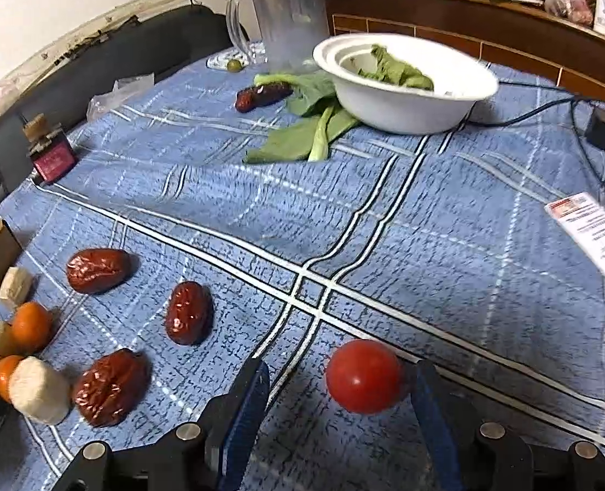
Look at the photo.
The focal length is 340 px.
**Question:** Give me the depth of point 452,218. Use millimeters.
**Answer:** Approximately 185 mm

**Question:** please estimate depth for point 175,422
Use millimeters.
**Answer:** Approximately 130 mm

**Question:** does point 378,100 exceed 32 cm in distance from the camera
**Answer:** No

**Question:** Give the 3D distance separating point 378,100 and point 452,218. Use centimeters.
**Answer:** Approximately 10.0 cm

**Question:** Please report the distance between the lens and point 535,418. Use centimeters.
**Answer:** Approximately 9.9 cm

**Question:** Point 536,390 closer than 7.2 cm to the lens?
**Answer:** No

